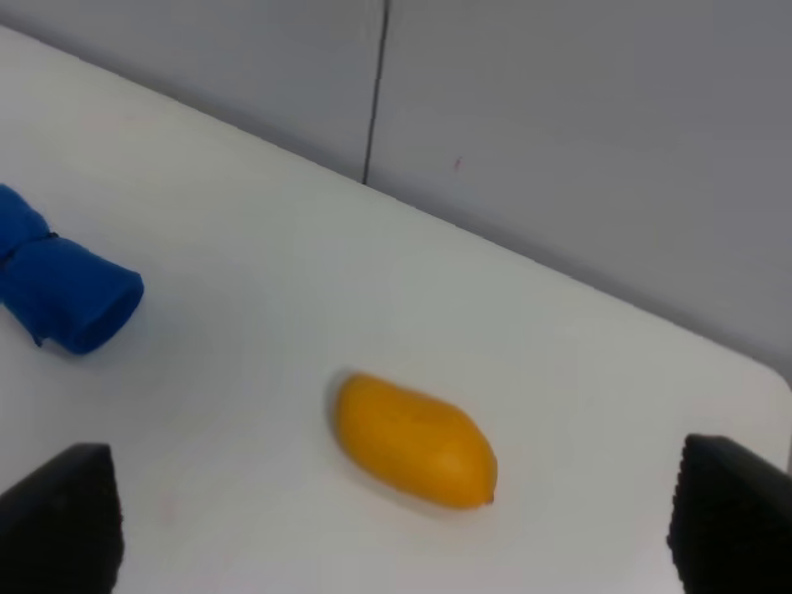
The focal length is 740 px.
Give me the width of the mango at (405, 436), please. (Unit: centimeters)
Somewhere near 6.3 centimeters.

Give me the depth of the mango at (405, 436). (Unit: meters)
0.476 meters or so.

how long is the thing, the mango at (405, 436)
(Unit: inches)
About 4.4 inches, I think.

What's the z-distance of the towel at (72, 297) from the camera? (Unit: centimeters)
The depth is 48.3 centimeters.

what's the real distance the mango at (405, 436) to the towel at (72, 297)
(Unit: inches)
Around 9.1 inches.

